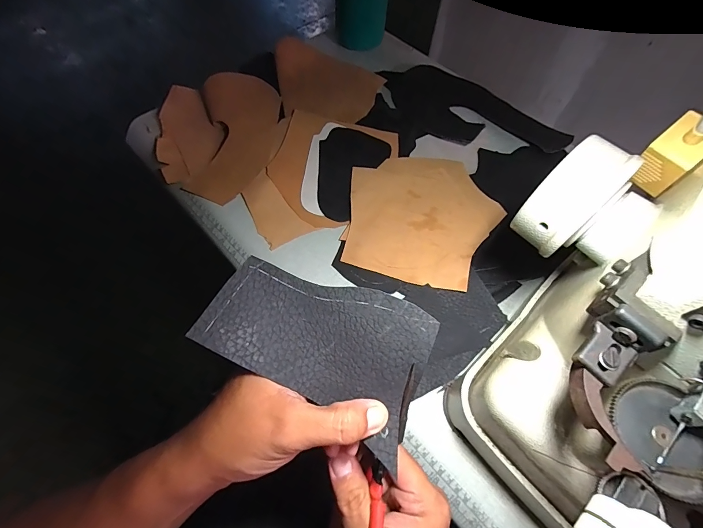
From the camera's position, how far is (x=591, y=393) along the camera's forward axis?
177 millimetres

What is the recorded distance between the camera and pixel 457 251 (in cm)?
41.1

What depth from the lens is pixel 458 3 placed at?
1.093 m

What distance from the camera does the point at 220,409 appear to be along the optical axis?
0.218 metres

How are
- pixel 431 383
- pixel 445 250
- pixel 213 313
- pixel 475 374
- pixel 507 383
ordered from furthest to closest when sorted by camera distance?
pixel 445 250 > pixel 431 383 > pixel 475 374 > pixel 507 383 > pixel 213 313

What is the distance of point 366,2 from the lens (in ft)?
1.982

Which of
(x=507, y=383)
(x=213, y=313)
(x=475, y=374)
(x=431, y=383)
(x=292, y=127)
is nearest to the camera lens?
(x=213, y=313)

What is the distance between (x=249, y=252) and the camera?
0.428 meters

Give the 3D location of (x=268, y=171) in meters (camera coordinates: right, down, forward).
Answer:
(-0.112, -0.125, 0.465)

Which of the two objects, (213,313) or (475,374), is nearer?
(213,313)

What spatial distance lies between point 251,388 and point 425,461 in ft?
0.682

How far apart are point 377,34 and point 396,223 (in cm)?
43.3

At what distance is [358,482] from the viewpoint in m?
0.239

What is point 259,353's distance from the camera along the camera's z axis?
0.723 feet

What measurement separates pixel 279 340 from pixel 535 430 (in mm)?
190

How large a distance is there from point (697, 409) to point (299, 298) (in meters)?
0.221

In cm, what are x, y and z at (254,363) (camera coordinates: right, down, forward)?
(-6.1, 6.2, 21.8)

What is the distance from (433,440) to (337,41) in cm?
66.6

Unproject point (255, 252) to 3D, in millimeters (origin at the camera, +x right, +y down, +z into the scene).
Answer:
(-118, -15, 425)

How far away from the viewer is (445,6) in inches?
44.31

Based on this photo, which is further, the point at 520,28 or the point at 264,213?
the point at 520,28

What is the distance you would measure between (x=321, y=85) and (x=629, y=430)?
1.799ft

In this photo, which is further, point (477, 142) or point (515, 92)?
point (515, 92)
